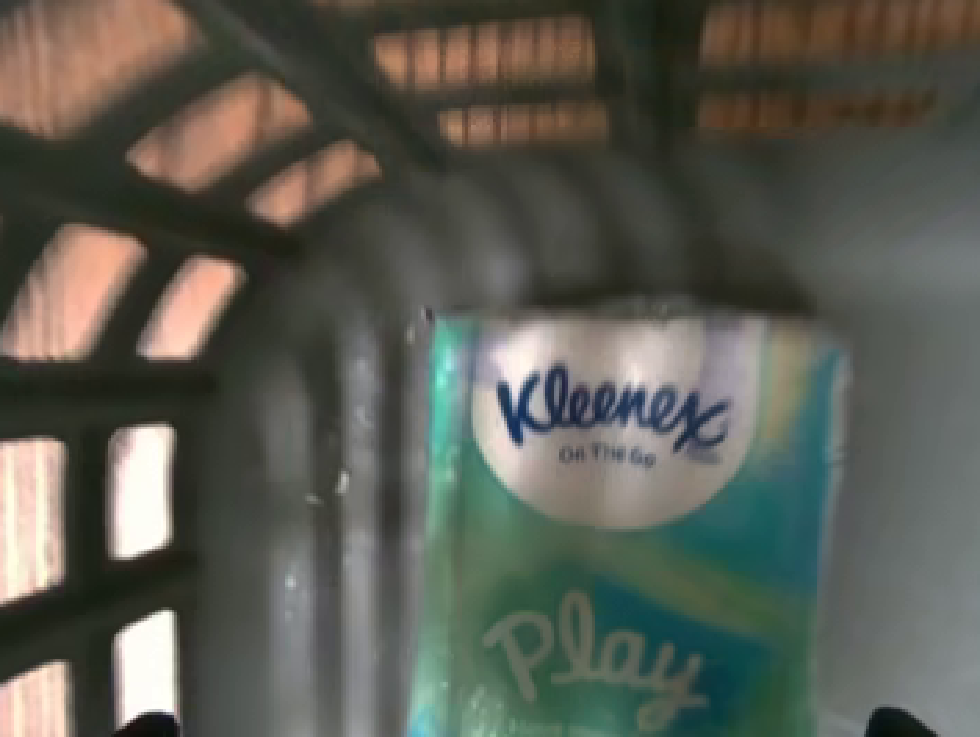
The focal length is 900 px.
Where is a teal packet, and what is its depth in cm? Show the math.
Pixel: (638, 447)
Edge pixels: (425, 587), (812, 612)
Size in pixels = sqrt((812 - 425)**2 + (612 - 587)**2) = 388 px
Real size ~ 4.9 cm
Depth = focal length * real size / size in pixels = 900 * 4.9 / 388 = 11.4 cm
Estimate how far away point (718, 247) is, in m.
0.129
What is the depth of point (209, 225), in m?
0.113
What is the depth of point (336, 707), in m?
0.156
